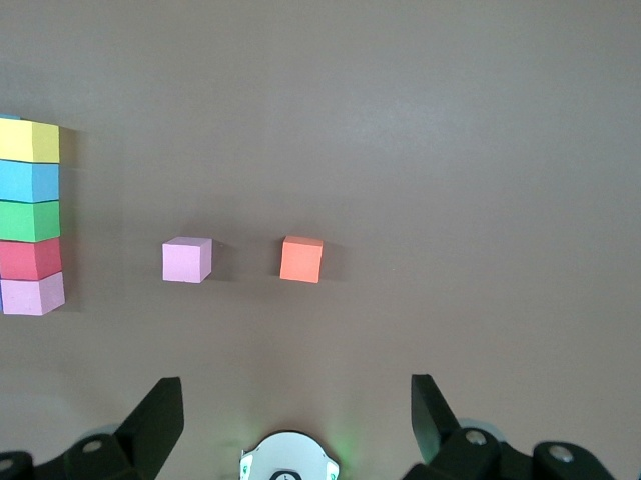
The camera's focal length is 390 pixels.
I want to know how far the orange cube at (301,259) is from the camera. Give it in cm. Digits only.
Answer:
60.9
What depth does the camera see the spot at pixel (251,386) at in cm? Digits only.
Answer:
72.0
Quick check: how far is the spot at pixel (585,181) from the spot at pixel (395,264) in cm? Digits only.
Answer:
34.2
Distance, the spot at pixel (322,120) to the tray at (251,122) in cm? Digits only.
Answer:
Not found
